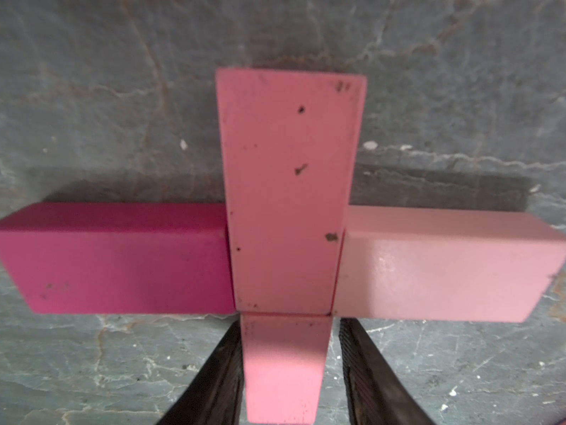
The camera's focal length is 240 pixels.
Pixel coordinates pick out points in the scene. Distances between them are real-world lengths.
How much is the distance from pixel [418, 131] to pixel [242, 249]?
about 5.5 centimetres

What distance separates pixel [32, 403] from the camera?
about 12.9 centimetres

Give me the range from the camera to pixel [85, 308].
about 7.5 centimetres

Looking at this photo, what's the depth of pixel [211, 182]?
about 7.0 centimetres

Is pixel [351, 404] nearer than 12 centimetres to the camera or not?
yes

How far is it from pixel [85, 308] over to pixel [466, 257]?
about 11.0 centimetres

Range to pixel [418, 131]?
about 6.1 centimetres

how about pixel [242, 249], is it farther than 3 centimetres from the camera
yes

